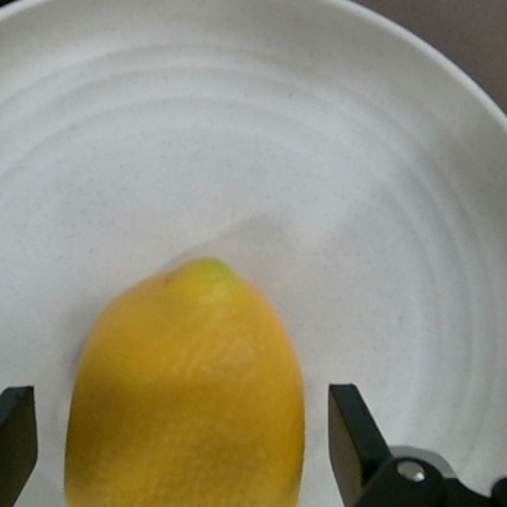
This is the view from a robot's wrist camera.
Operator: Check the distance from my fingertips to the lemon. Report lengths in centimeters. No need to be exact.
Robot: Approximately 4 cm
